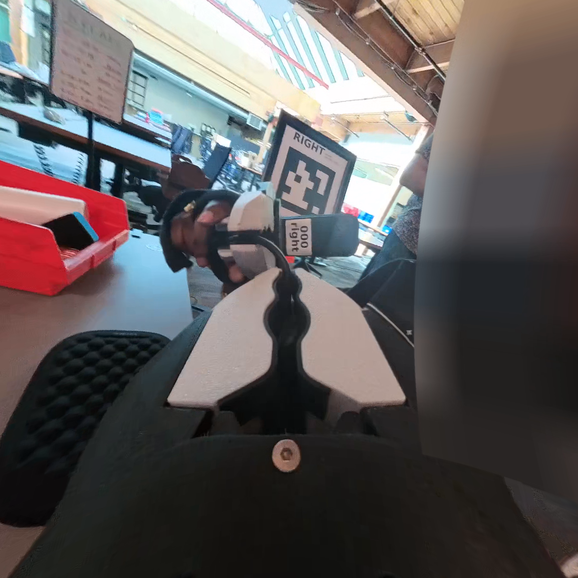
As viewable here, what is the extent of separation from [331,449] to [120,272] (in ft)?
1.634

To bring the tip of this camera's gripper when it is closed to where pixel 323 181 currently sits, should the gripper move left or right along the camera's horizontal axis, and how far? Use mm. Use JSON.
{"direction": "right", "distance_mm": 96}

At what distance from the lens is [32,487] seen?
163mm

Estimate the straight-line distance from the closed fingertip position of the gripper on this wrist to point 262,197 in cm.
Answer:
5.8

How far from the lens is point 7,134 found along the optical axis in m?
3.365

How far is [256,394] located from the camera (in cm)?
6.8

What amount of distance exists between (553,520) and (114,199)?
66.7 centimetres

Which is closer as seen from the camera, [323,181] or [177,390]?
[177,390]

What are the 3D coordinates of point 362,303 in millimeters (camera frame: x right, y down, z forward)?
(110, 21, 361)

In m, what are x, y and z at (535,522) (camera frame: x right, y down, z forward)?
(0.164, 0.156, 0.162)

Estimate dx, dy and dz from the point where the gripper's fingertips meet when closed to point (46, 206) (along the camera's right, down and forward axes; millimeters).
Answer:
(-378, -119, 236)

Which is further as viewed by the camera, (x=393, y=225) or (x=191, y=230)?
(x=393, y=225)

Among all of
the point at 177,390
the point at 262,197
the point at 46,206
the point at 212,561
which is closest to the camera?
the point at 212,561

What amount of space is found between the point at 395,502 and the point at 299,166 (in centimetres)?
69.4

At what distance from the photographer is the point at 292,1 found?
2636mm

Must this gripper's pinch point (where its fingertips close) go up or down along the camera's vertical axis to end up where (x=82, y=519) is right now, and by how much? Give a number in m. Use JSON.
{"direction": "down", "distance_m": 0.051}

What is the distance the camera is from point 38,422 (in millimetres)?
192

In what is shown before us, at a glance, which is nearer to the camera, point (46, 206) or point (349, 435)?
point (349, 435)

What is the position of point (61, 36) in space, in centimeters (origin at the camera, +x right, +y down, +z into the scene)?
(-84.8, -94.3, 90.5)

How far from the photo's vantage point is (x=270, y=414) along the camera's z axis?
25.8 centimetres

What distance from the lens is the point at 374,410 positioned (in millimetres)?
62

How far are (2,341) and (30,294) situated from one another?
0.298 ft

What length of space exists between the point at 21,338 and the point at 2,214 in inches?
8.84

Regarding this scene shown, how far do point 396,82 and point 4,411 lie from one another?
5.482 metres

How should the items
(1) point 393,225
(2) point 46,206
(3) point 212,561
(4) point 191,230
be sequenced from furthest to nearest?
(1) point 393,225 → (2) point 46,206 → (4) point 191,230 → (3) point 212,561

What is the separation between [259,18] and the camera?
4377 mm

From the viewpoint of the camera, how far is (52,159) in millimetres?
3105
